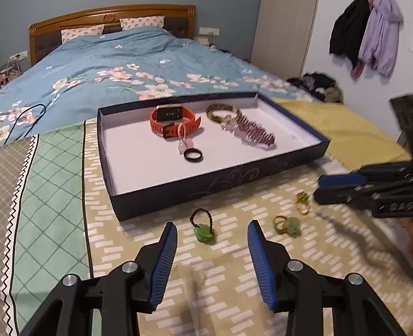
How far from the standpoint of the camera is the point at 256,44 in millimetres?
2365

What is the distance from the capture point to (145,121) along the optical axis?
310mm

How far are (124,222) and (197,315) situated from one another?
10.0 centimetres

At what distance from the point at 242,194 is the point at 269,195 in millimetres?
30

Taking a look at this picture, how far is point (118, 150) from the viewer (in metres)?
0.25

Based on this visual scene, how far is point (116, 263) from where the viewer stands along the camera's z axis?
14.0 centimetres

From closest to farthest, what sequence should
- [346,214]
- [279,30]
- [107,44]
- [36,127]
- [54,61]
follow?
[346,214]
[36,127]
[54,61]
[107,44]
[279,30]

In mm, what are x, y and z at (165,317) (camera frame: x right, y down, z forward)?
(-29, 100, 113)

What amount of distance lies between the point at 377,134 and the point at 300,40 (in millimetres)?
1872

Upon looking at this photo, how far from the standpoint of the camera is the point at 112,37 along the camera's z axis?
1.47m

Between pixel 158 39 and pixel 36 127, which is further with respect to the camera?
pixel 158 39

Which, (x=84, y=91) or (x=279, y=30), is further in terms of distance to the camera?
(x=279, y=30)

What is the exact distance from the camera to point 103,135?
270mm

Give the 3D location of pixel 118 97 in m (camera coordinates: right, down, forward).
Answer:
(-0.230, -0.186, 0.496)

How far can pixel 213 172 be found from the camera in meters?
0.19

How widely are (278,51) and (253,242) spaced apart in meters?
2.52

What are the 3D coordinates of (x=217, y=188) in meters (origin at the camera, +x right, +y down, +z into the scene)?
(0.011, 0.020, 0.206)

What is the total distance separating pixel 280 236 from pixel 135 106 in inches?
10.51

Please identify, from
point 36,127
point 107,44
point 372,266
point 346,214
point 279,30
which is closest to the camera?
point 372,266

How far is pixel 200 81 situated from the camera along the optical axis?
0.82m

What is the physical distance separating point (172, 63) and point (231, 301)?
1.15m

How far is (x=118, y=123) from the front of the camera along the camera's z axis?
295 millimetres
